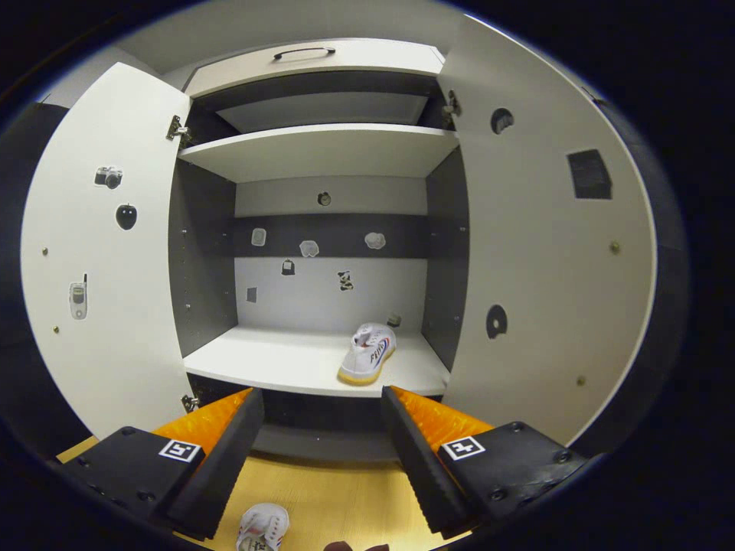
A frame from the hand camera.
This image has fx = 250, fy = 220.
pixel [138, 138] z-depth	0.186 m
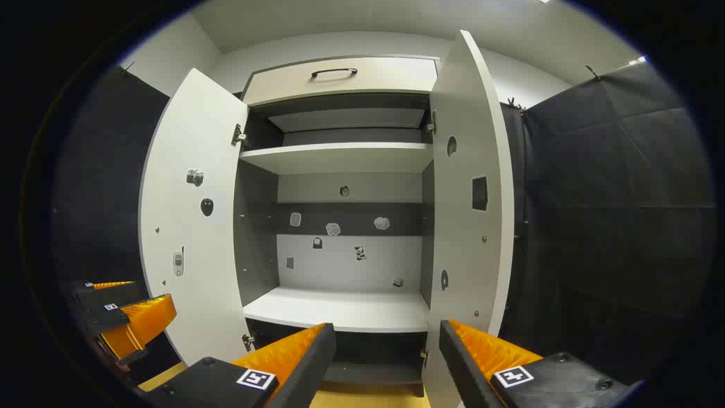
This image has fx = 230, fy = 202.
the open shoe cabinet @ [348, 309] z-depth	0.530 m
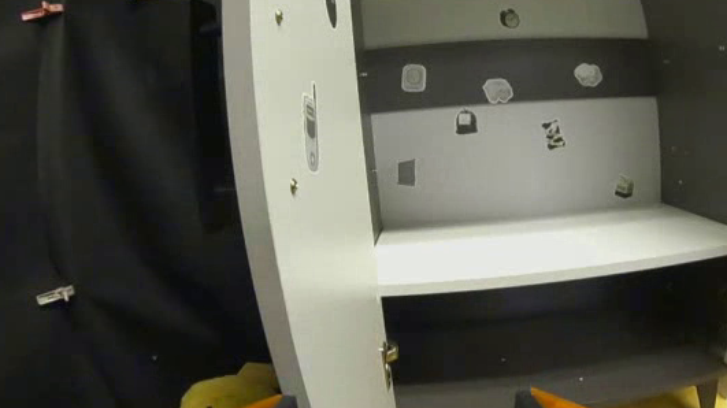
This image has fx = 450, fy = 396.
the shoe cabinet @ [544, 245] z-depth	0.520 m
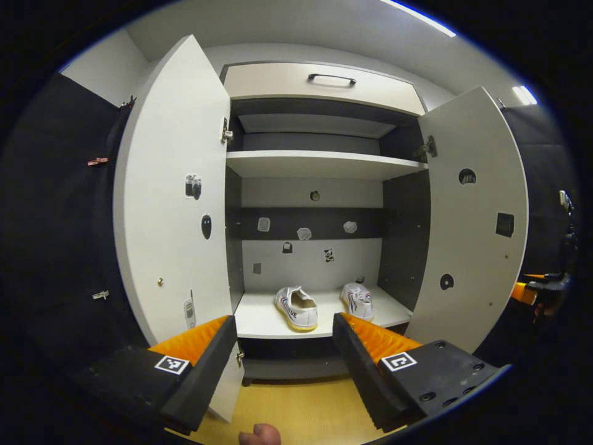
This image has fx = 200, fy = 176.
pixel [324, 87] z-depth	0.366 m
